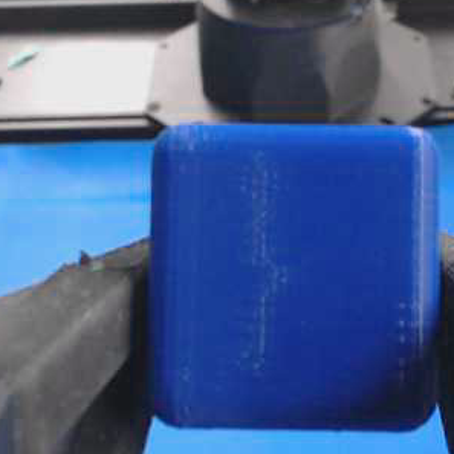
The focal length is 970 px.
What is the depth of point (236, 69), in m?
0.63
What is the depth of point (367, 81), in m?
0.66
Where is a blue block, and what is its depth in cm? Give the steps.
Location: (295, 291)
Endpoints: (292, 428), (296, 126)
Size in pixels = √((296 - 292)² + (428 - 126)²) = 302 px
Actual size ≈ 4.1 cm
Depth = focal length · actual size / size in pixels = 970 · 4.1 / 302 = 13.2 cm
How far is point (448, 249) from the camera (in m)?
0.15
